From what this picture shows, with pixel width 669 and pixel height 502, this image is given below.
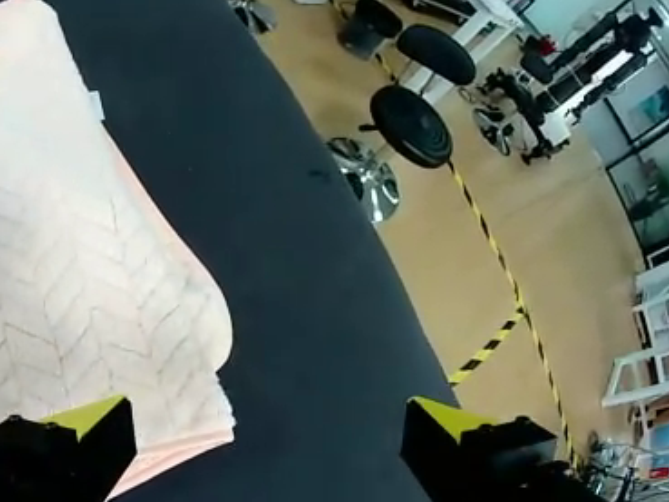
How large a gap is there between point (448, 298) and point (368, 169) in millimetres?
576

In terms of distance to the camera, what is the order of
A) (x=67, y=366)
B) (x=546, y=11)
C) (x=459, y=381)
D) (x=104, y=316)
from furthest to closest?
(x=546, y=11) > (x=459, y=381) > (x=104, y=316) > (x=67, y=366)

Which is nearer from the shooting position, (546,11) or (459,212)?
(459,212)

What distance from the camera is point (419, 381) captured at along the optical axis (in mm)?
291

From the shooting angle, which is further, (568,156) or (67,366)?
(568,156)

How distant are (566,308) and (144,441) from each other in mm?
2342

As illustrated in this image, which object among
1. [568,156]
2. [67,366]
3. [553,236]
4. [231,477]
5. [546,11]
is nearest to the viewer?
[67,366]

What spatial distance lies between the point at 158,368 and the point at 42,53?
0.243m

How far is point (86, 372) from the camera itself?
0.499 feet

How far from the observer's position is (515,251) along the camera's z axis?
1.836 m

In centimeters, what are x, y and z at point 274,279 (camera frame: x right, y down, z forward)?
(-4.1, 2.0, 26.0)

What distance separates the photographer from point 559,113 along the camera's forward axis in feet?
7.281

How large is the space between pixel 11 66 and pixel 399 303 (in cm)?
35.2

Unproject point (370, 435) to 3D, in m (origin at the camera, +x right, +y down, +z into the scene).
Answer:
(0.030, 0.132, 0.252)

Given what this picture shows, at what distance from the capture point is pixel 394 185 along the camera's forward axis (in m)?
1.477

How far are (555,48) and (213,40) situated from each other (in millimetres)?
5056

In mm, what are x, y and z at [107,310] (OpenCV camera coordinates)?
(-116, 30, 171)

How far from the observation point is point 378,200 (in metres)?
1.403

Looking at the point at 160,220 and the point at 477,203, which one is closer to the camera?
the point at 160,220

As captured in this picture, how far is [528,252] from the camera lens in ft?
6.238

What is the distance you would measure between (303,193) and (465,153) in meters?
1.858

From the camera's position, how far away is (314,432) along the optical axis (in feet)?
0.763

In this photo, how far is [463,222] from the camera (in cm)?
167.7
